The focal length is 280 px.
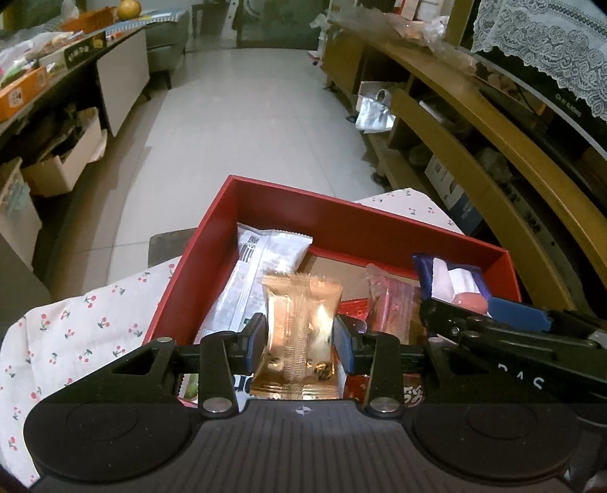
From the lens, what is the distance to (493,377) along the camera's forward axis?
62 millimetres

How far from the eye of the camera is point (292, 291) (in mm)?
158

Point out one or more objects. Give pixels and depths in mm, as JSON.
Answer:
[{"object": "blurred gold packet", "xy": [300, 334], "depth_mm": 148}]

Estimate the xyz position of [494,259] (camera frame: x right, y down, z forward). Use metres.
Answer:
(0.197, 0.003, 0.245)

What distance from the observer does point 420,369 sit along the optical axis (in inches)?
3.51

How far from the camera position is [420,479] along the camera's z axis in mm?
36

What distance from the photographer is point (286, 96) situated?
3.862 feet

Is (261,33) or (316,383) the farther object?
(261,33)

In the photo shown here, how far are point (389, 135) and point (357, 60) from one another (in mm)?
388

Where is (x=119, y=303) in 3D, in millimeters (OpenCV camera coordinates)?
(-168, 42, 218)

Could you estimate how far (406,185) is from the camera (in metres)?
0.64

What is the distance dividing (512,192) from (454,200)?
20.4 centimetres

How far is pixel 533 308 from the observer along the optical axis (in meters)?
0.14

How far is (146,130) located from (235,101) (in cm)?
41.6

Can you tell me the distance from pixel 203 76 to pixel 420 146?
128.6 cm

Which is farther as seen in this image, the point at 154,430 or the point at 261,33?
the point at 261,33

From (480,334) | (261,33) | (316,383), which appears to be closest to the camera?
(480,334)

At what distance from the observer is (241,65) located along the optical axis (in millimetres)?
1465
